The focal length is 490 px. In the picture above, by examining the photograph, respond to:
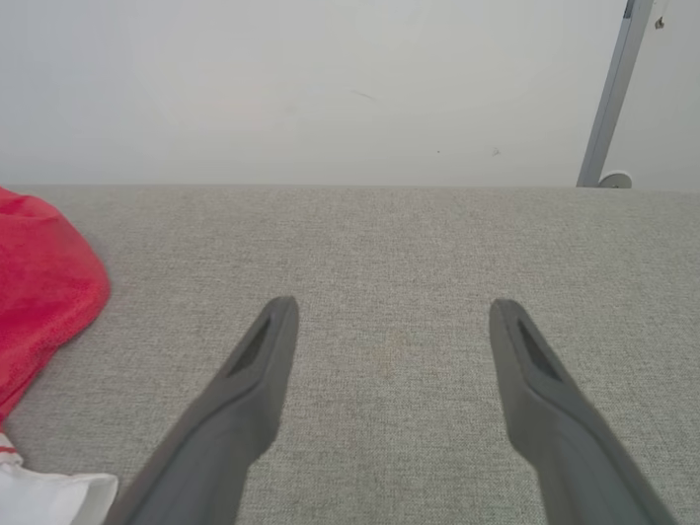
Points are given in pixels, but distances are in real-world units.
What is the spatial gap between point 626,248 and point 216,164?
0.413 meters

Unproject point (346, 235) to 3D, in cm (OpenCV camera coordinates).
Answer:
(-0.2, -1.8, 32.1)

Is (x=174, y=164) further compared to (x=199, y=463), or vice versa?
(x=174, y=164)

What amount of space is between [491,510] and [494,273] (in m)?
0.135

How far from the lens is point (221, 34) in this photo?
0.455m

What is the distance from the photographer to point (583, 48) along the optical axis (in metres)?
0.448

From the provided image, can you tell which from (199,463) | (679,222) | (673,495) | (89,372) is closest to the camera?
(199,463)

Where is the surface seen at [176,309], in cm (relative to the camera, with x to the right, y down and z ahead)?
(-9.2, 2.5, 27.1)

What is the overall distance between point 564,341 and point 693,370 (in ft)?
0.202

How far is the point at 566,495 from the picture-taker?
7.0 cm

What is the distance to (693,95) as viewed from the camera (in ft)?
1.694

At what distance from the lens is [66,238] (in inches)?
10.85

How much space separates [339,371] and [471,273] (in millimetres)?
102

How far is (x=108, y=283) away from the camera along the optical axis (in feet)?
0.924

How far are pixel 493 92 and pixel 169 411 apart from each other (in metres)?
0.416

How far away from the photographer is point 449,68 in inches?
18.37

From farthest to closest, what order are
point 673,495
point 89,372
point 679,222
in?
point 679,222 → point 89,372 → point 673,495

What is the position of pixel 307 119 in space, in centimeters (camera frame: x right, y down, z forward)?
(-4.4, -14.9, 50.6)

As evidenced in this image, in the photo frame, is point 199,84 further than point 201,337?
Yes

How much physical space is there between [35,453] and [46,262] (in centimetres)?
9.5

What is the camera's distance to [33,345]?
0.240 metres

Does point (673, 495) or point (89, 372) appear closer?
point (673, 495)

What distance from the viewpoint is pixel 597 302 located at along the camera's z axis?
0.266 metres
